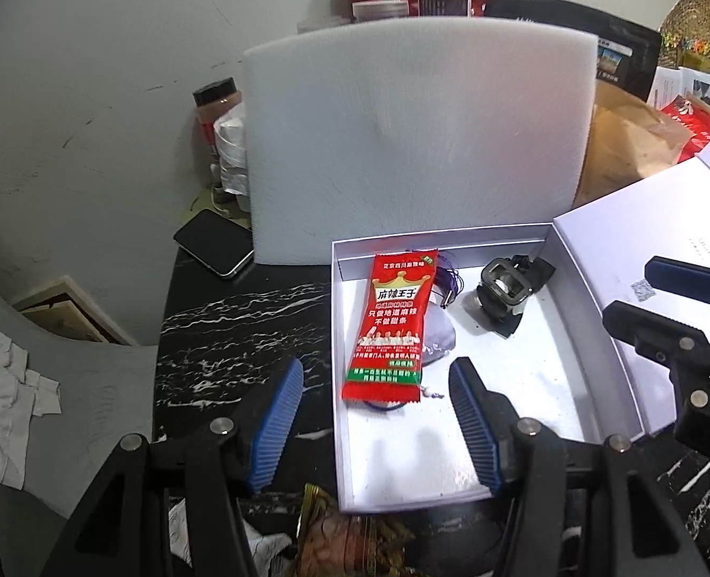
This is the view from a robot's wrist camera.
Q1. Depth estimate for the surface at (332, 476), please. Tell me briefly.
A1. The camera depth at the surface at (332, 476) is 22.9 centimeters.

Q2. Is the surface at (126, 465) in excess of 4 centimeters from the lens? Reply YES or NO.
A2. YES

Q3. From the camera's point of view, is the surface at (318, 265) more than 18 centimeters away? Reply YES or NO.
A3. YES

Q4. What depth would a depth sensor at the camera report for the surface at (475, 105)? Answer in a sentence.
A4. The distance between the lens and the surface at (475, 105) is 23.6 centimeters.

